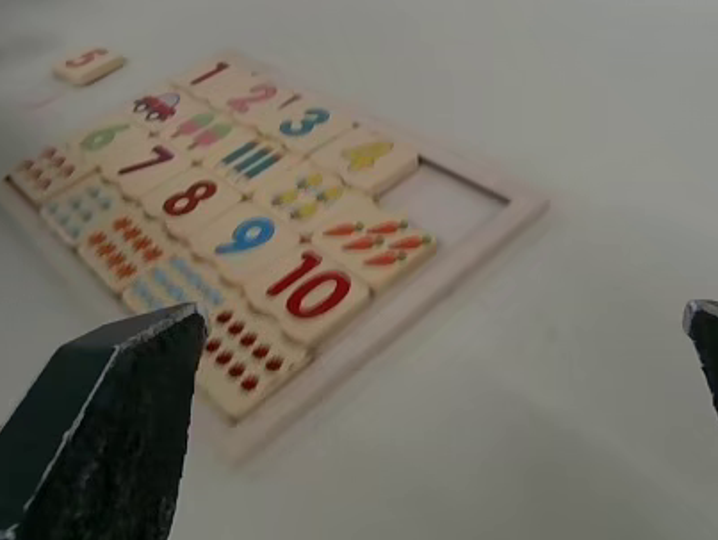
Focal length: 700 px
depth from camera for the point at (98,41)
38.7 centimetres.
Can you tell how far the point at (433,368) is from the camera?
18.9 centimetres.
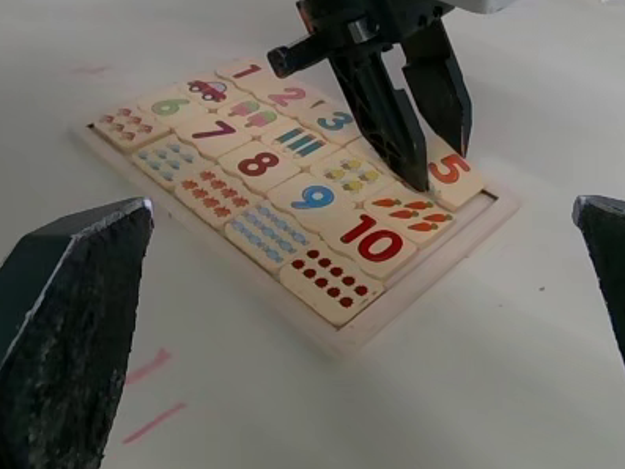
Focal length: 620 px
depth from camera for the point at (435,394)
21.9 centimetres.
Can you tell how far the point at (362,92) is from the camera?
26.9 centimetres.
